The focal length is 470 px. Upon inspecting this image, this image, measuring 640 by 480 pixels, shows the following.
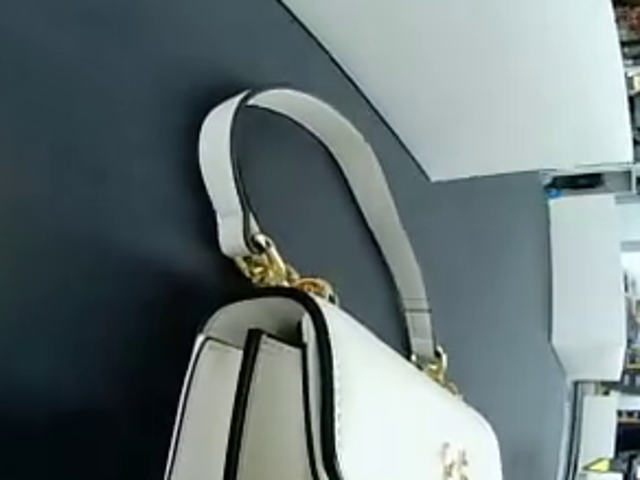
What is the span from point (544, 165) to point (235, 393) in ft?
0.790

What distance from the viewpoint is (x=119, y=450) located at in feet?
0.390

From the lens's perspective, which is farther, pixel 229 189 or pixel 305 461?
pixel 229 189

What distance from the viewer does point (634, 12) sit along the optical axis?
2408mm

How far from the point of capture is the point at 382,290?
0.255 m

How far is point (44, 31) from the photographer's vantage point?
116 millimetres

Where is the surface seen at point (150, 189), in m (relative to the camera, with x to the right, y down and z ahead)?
(-0.055, -0.018, 0.145)

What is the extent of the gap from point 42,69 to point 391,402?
154mm

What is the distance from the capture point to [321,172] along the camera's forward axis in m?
0.225

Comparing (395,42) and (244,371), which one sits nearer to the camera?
(244,371)

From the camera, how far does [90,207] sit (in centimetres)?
12.7

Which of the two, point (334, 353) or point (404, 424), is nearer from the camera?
point (334, 353)

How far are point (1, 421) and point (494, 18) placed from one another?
236 mm

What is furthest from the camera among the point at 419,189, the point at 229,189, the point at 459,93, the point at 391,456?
the point at 419,189

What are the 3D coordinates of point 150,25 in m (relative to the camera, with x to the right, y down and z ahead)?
(-0.061, -0.082, 0.150)

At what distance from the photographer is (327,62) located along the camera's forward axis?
23.9 centimetres

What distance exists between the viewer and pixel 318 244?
21.6 cm

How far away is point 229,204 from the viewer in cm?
15.8

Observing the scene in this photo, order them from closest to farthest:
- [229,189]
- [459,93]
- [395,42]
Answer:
[229,189] < [395,42] < [459,93]

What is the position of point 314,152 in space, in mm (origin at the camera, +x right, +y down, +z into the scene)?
(-3, -43, 222)

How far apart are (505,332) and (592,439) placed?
1.514 meters

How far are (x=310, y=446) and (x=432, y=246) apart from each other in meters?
0.243

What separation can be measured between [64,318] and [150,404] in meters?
0.039
